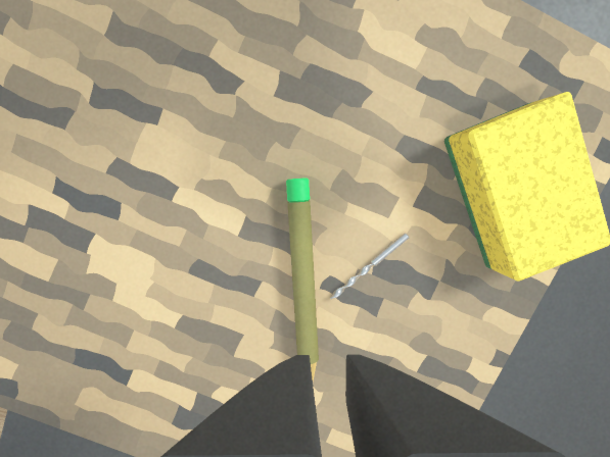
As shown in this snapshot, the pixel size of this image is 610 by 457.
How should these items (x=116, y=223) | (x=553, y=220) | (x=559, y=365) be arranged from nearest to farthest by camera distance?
(x=553, y=220) → (x=116, y=223) → (x=559, y=365)

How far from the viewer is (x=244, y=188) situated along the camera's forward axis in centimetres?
23.3

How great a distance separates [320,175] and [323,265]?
5.8 centimetres

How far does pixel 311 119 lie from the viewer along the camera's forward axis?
0.23 m

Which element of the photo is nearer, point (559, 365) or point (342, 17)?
point (342, 17)

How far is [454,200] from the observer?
9.46 inches

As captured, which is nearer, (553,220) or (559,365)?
(553,220)

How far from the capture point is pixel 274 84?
0.739 ft

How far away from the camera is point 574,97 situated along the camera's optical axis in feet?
0.77

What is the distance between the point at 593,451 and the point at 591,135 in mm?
227

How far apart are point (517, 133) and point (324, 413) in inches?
8.38

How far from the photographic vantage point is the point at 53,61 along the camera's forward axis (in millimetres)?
217

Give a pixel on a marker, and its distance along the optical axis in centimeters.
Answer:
[302, 268], 22.7 centimeters

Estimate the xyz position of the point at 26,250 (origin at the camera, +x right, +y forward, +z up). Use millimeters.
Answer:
(-175, 231, -14)

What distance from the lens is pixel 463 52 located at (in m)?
0.23

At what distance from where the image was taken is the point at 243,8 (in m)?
0.22

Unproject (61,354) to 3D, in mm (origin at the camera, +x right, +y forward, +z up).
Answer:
(-160, 242, -83)

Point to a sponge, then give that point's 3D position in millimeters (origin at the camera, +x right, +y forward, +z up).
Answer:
[529, 188], at (123, 206, 22)

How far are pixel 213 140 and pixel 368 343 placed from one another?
0.545 feet
